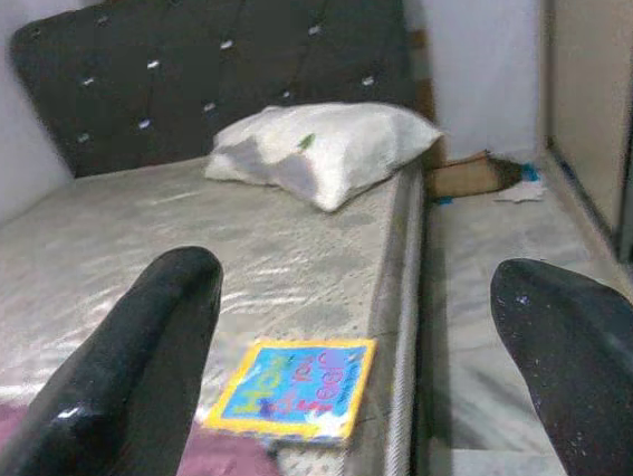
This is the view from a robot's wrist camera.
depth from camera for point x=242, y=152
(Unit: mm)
1267 millimeters, roughly.
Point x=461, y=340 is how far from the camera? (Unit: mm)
Approximately 1146 millimeters.
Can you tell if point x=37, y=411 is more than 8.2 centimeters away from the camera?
No.
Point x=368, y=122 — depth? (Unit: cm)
About 108.6 centimeters from the camera.
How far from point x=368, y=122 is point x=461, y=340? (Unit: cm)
Approximately 59.2 centimeters.
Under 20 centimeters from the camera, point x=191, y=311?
Yes.
